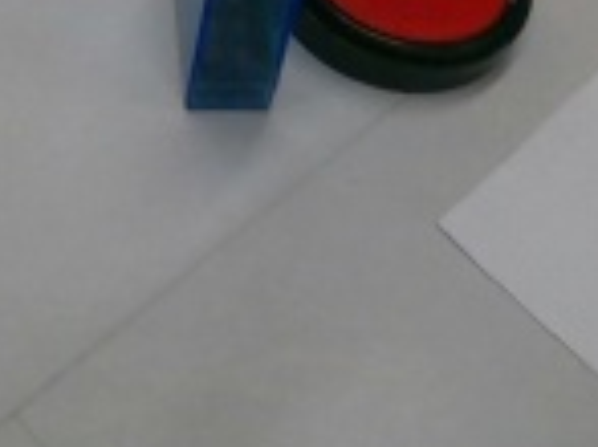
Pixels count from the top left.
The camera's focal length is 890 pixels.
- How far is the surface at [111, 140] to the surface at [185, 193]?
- It comes to 2.2 centimeters.
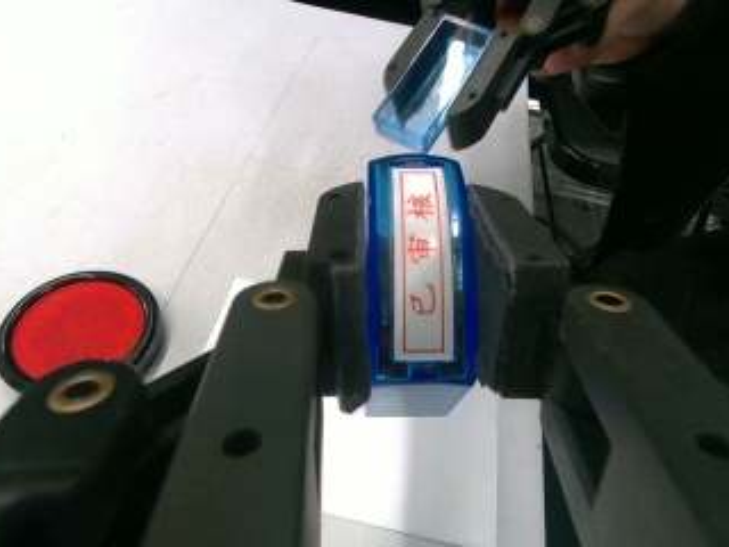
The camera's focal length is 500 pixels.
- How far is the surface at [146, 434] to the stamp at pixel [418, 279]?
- It comes to 5.5 centimeters.
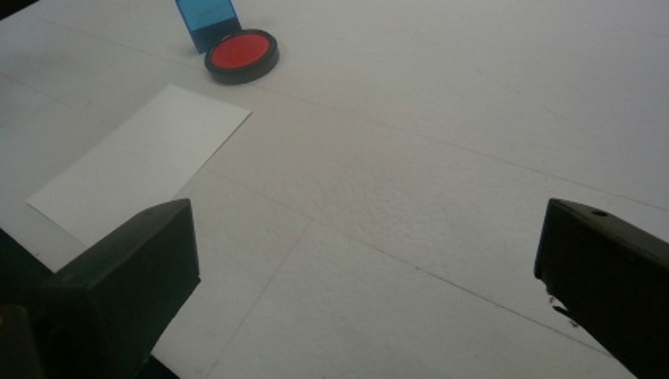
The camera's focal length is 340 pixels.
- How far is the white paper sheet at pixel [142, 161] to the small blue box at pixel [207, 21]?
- It comes to 15.4 centimeters.
